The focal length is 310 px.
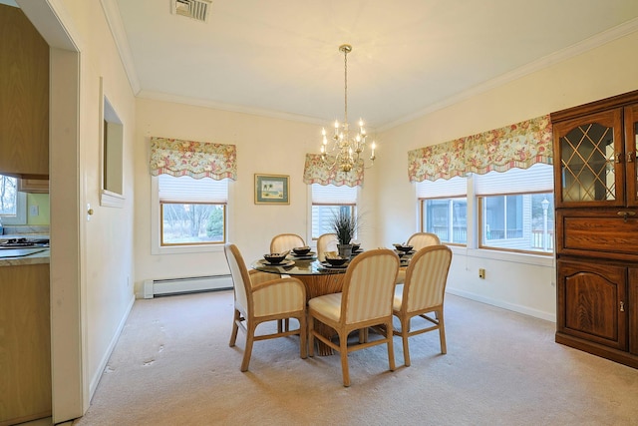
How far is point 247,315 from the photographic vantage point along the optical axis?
2.24 m

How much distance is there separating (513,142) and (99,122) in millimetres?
3990

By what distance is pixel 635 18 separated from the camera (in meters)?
2.51

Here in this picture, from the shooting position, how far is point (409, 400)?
1896 millimetres

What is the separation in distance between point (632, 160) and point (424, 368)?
2.20 metres

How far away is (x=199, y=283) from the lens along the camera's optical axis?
435 centimetres

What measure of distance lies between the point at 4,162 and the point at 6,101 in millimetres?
357

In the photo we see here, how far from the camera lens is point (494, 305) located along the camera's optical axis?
3738mm

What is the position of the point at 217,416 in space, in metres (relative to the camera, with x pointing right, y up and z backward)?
(-0.58, -1.17, -1.75)

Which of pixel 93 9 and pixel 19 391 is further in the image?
pixel 93 9

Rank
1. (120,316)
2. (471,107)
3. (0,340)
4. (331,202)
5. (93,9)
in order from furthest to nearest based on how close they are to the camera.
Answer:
(331,202) > (471,107) > (120,316) > (93,9) > (0,340)

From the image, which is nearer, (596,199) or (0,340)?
(0,340)

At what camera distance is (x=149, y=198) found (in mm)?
4152

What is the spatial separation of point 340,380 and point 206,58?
3.25m

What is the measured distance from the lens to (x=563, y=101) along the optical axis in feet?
10.1

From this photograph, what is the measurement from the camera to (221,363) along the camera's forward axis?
236 centimetres

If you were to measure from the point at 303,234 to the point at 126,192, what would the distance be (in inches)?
103

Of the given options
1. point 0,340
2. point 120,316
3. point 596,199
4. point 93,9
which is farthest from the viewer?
point 120,316

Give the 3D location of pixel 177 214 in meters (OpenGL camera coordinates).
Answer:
(-2.02, -0.03, -4.38)

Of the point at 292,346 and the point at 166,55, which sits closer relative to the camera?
the point at 292,346

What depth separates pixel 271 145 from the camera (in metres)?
4.88

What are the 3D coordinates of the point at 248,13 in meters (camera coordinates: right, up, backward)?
(-0.57, 1.61, -2.46)

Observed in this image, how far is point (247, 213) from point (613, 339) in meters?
4.23
